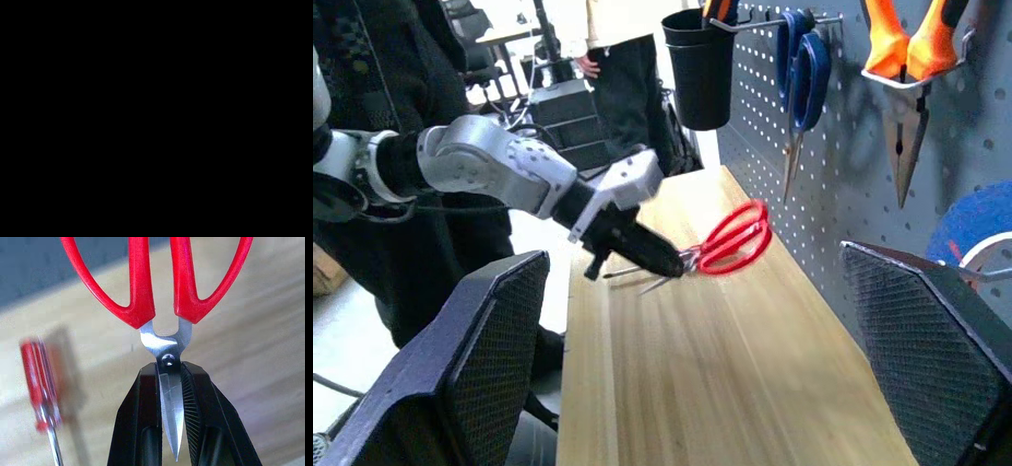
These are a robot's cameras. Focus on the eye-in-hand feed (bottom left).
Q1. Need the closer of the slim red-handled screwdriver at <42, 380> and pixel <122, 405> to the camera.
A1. Pixel <122, 405> is closer.

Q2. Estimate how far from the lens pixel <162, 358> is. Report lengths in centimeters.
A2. I'd say 9.8cm.

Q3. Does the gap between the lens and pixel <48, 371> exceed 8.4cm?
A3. yes

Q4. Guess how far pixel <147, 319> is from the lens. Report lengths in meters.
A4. The depth is 0.093m.

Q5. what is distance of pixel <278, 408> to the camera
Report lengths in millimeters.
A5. Approximately 155mm.

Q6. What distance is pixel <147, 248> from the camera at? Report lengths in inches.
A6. Depth: 3.2in.

